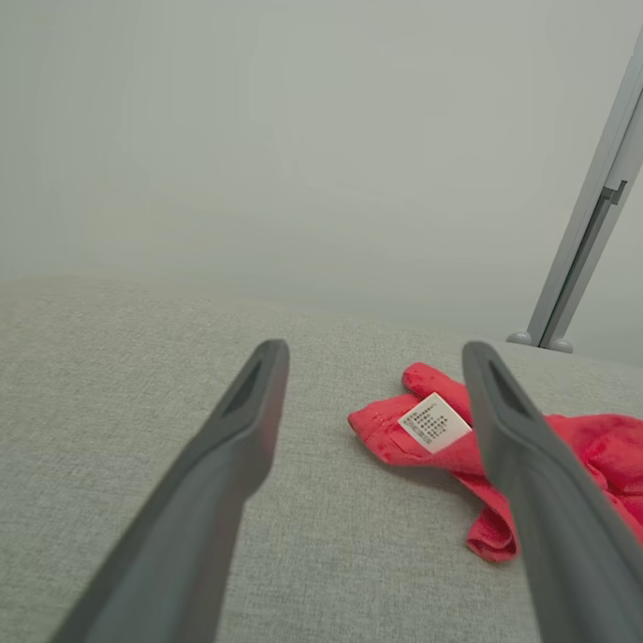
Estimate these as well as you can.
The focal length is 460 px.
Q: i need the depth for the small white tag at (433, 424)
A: 9.7 inches
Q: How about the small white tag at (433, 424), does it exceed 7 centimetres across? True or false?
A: false
